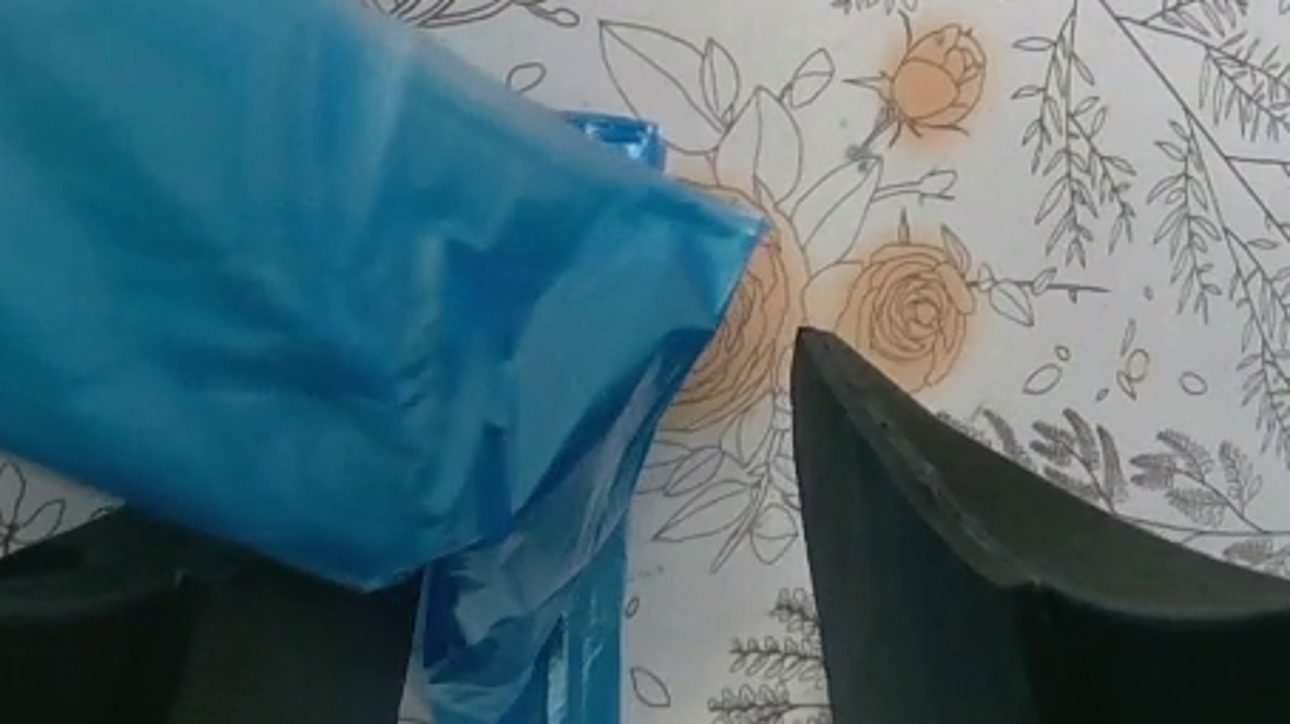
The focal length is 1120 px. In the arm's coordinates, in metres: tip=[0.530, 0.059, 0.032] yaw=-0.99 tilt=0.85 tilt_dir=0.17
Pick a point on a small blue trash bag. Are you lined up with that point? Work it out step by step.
Small blue trash bag: at (223, 256)
Where the gripper would land if lowered vertically: (576, 335)
Gap right in the image ~ -0.051 m
Gap up in the image ~ 0.022 m
Image right, in the arm's axes = (cos(yaw), sin(yaw)) = (cos(-0.99), sin(-0.99)) = (0.549, -0.836)
Image up, in the arm's axes = (-sin(yaw), cos(yaw)) = (0.836, 0.549)
Move = gap right * image right + gap up * image up = -0.051 * (0.549, -0.836) + 0.022 * (0.836, 0.549) = (-0.010, 0.055) m
Target = tip + move = (0.530, 0.059) + (-0.010, 0.055) = (0.520, 0.114) m
Distance to move = sqrt((-0.010)**2 + 0.055**2) = 0.056 m
Lined up (within 0.02 m)? 0.056 >= 0.02, so no
